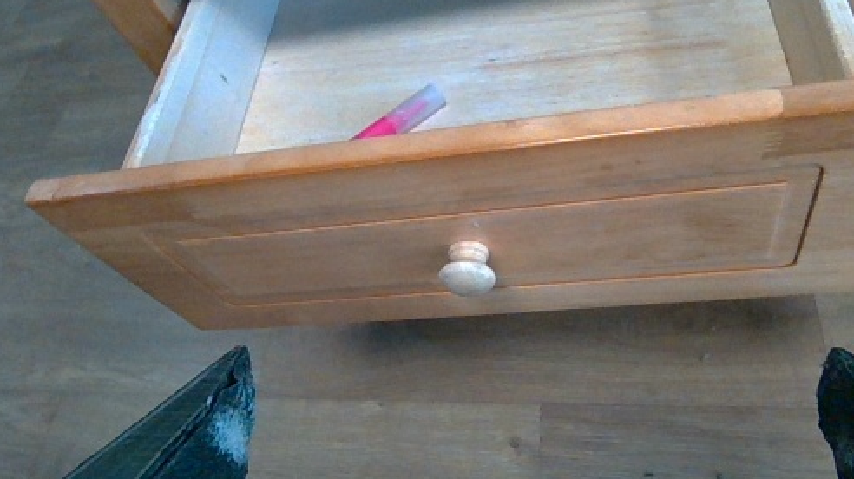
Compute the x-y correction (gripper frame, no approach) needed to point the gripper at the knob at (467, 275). left 8 millimetres, down 105 millimetres
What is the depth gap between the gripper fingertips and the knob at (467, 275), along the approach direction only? 170 millimetres
